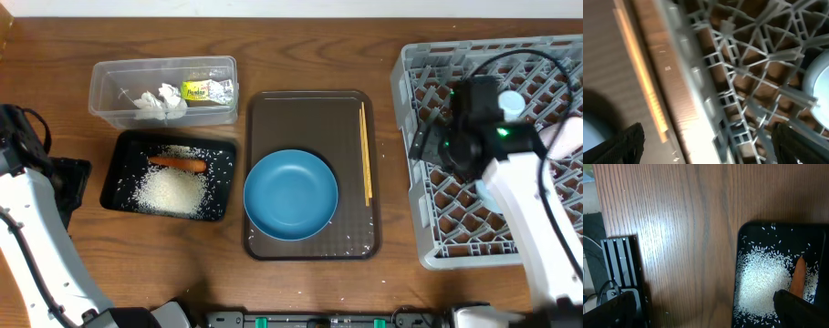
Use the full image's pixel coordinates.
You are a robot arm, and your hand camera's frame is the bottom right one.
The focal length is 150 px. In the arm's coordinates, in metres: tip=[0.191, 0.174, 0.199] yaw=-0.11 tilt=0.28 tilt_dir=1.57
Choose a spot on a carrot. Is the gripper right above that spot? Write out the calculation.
Carrot: pixel (798, 278)
Going straight down, the gripper lands at: (706, 243)
Gap right in the picture ≈ 0.182 m
Gap up in the picture ≈ -0.060 m
Picture right, in the arm's axes = (cos(yaw), sin(yaw)) = (cos(-0.11), sin(-0.11)) = (0.994, -0.110)
Picture up, in the arm's axes = (-sin(yaw), cos(yaw)) = (0.110, 0.994)
Move = gap right × picture right + gap up × picture up = 0.182 × (0.994, -0.110) + (-0.060) × (0.110, 0.994) = (0.174, -0.080) m
New position = tip + move = (0.191, 0.174) + (0.174, -0.080) = (0.365, 0.094) m
Length of the move = √(0.174² + (-0.080)²) = 0.192 m
Lined up (within 0.02 m)? 0.192 ≥ 0.02, so no
